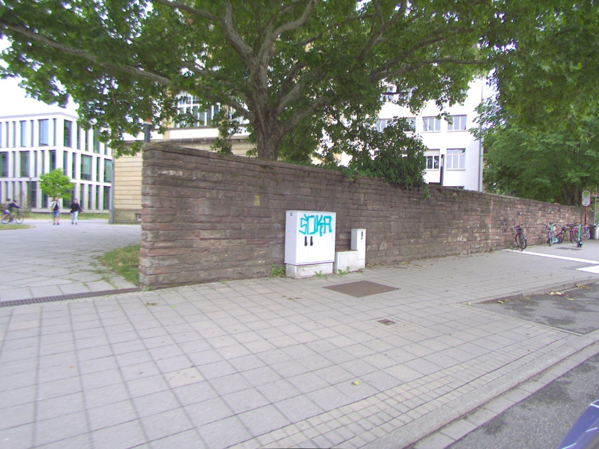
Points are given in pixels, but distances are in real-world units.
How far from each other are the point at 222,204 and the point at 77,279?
2.83m

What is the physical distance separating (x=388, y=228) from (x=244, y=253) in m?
4.72

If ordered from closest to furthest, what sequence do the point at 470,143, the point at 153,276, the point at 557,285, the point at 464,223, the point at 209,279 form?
the point at 153,276 → the point at 209,279 → the point at 557,285 → the point at 464,223 → the point at 470,143

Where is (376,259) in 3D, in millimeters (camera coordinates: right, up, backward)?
(2064, -897, -9990)

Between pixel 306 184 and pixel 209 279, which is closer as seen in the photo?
pixel 209 279

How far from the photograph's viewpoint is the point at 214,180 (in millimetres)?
6781

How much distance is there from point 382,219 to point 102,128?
11534 millimetres

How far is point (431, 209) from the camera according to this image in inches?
462

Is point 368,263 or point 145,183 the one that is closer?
point 145,183

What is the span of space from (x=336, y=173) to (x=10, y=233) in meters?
12.8

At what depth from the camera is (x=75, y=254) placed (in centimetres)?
941

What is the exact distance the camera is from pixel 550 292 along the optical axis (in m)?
7.90

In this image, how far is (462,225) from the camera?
1320 centimetres

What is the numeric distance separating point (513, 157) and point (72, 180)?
51120 mm

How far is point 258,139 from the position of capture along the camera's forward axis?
11342 millimetres

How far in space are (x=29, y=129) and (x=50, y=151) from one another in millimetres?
4401

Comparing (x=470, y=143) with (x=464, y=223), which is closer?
(x=464, y=223)

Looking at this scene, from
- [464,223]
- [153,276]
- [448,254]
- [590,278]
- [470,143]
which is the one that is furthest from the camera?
[470,143]

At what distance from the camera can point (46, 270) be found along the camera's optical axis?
7232 millimetres

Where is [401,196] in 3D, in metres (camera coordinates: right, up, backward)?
(2.93, 0.77, -10.63)

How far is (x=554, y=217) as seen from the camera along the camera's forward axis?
2119 centimetres

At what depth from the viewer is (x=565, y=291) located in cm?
797

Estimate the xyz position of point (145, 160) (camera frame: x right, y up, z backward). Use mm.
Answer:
(-2554, 1020, -6190)
